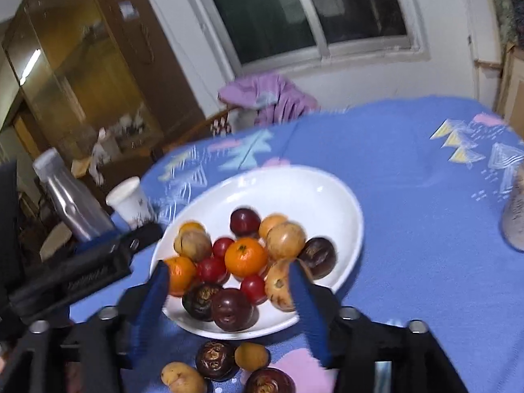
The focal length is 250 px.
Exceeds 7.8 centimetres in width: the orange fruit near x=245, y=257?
No
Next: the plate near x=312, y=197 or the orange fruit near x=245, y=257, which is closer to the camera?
The orange fruit
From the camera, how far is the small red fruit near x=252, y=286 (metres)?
0.228 metres
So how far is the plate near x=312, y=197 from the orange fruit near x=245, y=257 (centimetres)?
12.9 centimetres
